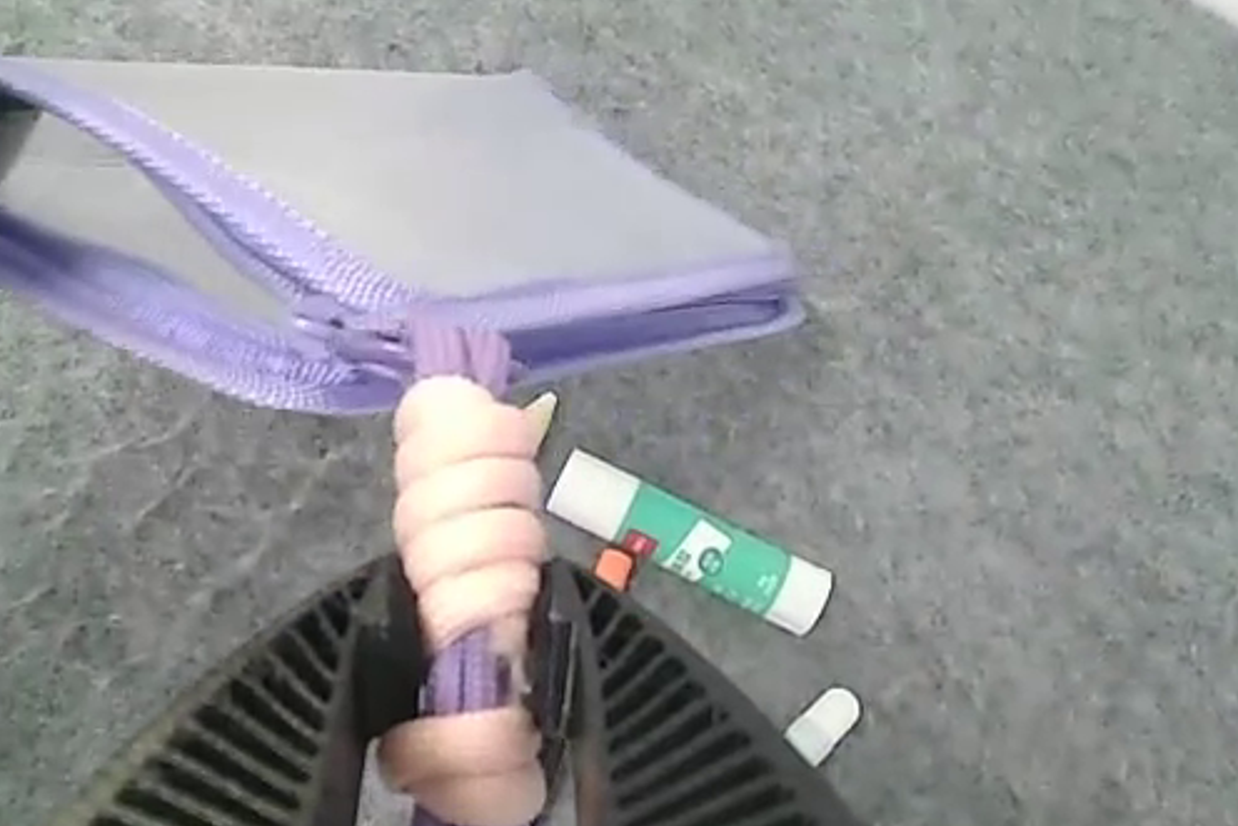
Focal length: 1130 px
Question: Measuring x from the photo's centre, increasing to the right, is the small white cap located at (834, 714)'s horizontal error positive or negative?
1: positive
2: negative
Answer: 1

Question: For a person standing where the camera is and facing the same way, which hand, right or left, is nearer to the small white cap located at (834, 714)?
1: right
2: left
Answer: 1

